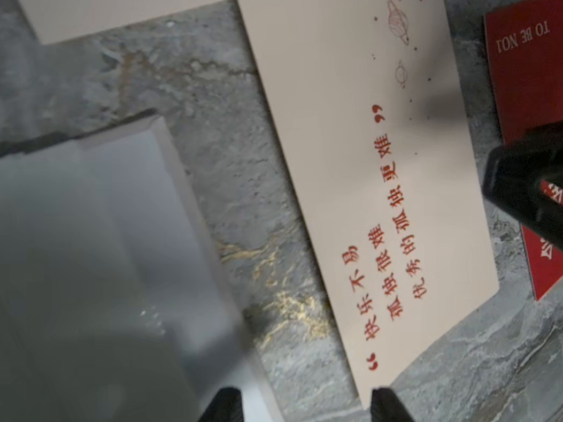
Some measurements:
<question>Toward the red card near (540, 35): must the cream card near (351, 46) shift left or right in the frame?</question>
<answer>Right</answer>
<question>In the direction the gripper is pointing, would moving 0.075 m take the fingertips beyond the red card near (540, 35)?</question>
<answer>Nope</answer>
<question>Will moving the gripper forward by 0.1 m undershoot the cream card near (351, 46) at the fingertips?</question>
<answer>Nope</answer>
